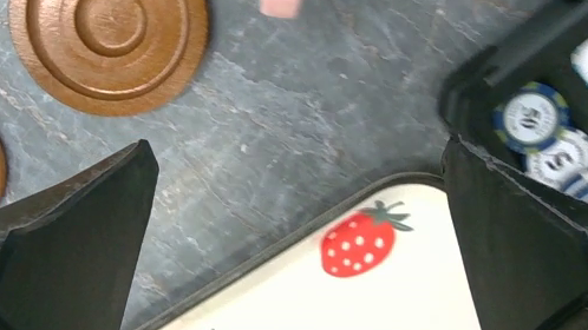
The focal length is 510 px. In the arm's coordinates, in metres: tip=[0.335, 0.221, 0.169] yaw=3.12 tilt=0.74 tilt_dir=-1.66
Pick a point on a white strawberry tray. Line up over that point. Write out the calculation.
White strawberry tray: at (346, 305)
Spot straight below the gripper: (285, 83)
Offset right in the image: about 0.038 m
Offset up in the image: about -0.146 m
Image right, in the arm's axes = (cos(yaw), sin(yaw)) = (cos(3.12), sin(3.12)) = (-1.000, 0.022)
Image up, in the arm's axes = (-sin(yaw), cos(yaw)) = (-0.022, -1.000)
Move = offset right * image right + offset up * image up = 0.038 * (-1.000, 0.022) + (-0.146) * (-0.022, -1.000) = (-0.035, 0.147) m
New position = tip + move = (0.335, 0.221) + (-0.035, 0.147) = (0.300, 0.368) m
Length of the move = sqrt((-0.035)^2 + 0.147^2) = 0.151 m
Lined up to begin with (within 0.02 m)? 0.151 >= 0.02, so no
